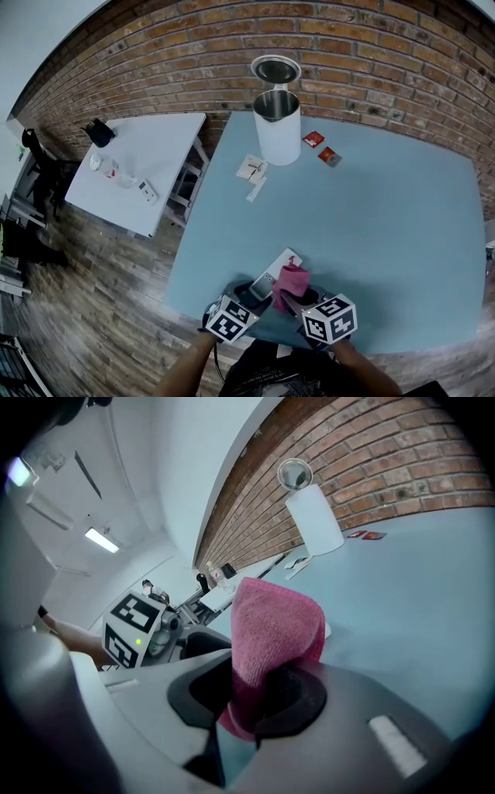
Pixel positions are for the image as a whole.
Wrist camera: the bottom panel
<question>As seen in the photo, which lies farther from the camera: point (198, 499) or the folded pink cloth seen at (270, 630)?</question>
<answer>point (198, 499)</answer>
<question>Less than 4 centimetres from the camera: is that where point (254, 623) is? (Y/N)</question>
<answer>N</answer>
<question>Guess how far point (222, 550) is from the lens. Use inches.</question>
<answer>around 57.6 inches</answer>
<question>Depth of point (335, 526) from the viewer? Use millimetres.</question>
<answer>around 302 millimetres</answer>
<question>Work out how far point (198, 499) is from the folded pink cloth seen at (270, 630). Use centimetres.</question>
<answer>around 126.7 centimetres</answer>
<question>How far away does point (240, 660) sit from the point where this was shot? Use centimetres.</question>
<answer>around 7.6 centimetres</answer>
